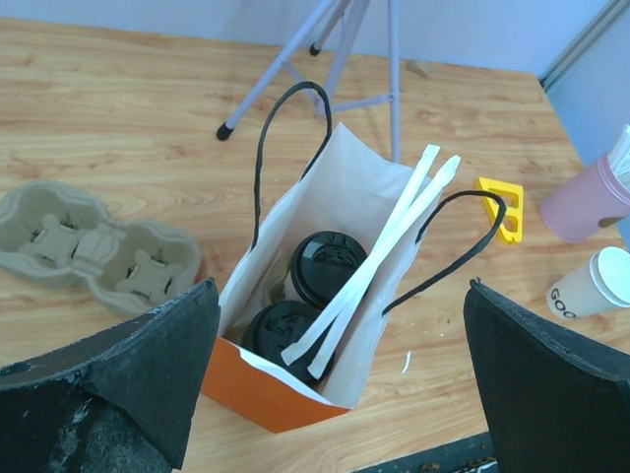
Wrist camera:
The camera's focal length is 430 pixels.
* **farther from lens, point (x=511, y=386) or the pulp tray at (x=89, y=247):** The pulp tray at (x=89, y=247)
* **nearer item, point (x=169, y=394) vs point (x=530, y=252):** Point (x=169, y=394)
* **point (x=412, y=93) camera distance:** 32.8 inches
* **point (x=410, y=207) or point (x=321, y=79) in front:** Point (x=410, y=207)
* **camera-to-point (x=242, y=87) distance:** 28.4 inches
